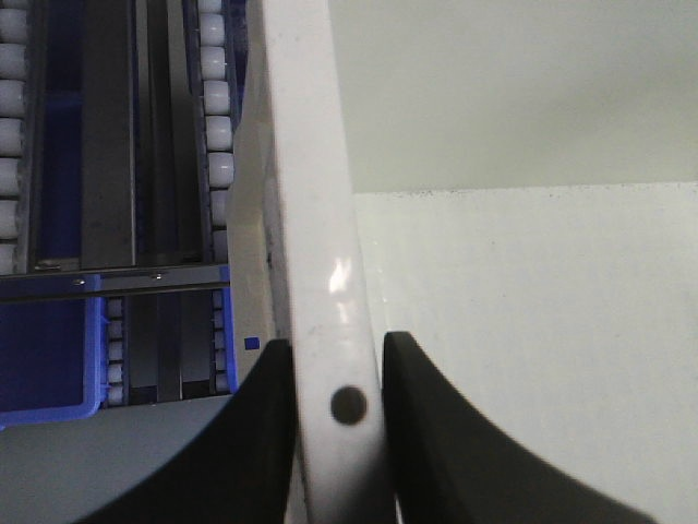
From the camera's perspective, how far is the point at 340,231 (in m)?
0.105

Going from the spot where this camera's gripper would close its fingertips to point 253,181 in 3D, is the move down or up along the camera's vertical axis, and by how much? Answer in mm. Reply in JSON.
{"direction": "up", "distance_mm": 55}

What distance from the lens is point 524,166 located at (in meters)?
0.349

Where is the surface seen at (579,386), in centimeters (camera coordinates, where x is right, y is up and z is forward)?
(15.4, -9.3, 34.1)

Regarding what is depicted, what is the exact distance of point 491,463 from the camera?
0.070 meters

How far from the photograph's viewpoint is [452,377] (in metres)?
0.327

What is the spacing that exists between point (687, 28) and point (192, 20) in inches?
16.39

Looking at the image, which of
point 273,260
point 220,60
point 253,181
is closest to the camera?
point 273,260

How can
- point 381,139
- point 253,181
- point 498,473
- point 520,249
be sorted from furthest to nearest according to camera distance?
point 520,249, point 381,139, point 253,181, point 498,473

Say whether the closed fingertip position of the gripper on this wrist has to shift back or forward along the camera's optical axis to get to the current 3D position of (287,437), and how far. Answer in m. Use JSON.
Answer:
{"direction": "back", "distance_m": 0.022}

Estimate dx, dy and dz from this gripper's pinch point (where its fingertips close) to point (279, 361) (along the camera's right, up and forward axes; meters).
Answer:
(-0.011, 0.007, -0.018)

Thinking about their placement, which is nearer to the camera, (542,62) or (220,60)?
(542,62)

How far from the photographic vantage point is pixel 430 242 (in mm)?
351

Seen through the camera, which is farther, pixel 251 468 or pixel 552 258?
pixel 552 258

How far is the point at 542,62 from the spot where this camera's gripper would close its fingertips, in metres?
0.190

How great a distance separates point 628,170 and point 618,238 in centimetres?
4.8

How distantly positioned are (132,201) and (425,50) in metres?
0.273

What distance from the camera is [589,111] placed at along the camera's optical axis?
11.86 inches

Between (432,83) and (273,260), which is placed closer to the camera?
(273,260)

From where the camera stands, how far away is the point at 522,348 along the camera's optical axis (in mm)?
340

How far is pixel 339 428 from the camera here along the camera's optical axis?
92mm

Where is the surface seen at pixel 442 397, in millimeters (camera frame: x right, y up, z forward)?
(18, -26, 89)

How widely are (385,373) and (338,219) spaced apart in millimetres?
35

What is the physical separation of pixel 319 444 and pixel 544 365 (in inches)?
11.29

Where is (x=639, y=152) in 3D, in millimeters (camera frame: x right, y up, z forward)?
(201, 58, 357)

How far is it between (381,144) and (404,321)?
11.2 cm

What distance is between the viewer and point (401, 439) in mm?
99
